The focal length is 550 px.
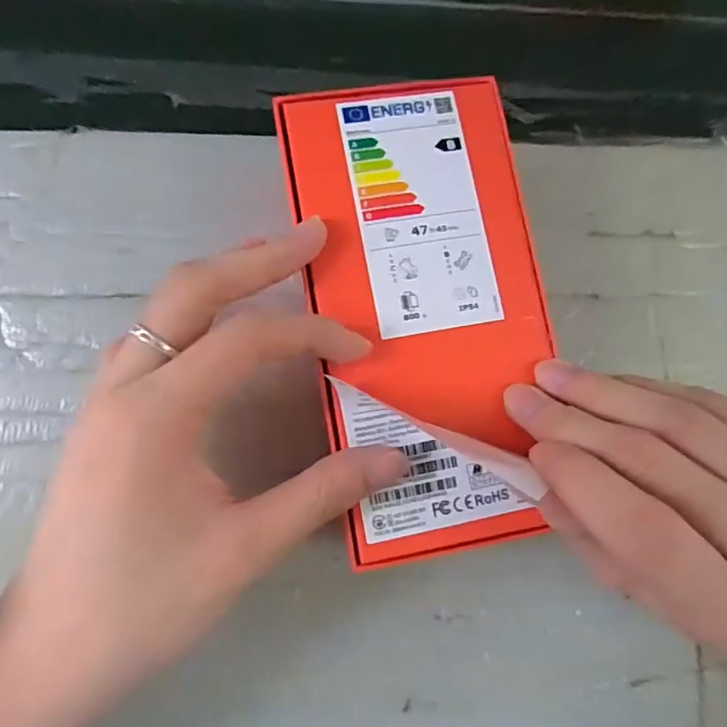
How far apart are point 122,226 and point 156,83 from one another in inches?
3.03

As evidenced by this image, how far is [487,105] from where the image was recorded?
0.732 feet

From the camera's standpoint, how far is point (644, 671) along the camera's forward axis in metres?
0.254

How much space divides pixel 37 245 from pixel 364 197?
158 millimetres

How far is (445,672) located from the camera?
244mm

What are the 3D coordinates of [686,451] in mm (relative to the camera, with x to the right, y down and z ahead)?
(97, 26, 165)

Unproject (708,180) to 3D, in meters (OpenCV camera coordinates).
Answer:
(0.185, -0.098, 0.294)

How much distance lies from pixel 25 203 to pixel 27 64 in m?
0.072

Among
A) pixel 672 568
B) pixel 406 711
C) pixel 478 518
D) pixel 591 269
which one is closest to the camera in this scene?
pixel 672 568

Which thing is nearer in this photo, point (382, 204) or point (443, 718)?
point (382, 204)

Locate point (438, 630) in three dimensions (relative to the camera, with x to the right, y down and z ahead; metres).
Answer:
(0.034, 0.120, 0.247)

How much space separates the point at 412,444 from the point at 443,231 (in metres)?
0.083

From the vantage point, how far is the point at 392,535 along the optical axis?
19.6 centimetres

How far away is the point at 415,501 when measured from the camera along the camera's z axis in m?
0.198

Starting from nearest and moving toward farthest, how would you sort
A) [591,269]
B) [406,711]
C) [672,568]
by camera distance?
[672,568], [406,711], [591,269]

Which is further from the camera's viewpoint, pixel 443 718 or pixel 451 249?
pixel 443 718

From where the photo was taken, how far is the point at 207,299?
18.3cm

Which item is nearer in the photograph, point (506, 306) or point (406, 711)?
point (506, 306)

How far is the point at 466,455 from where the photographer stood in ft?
0.659

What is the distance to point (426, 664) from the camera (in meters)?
0.245

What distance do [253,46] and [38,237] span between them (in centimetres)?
18.9

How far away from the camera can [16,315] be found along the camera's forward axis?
0.250 meters

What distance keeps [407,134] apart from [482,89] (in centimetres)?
3.7
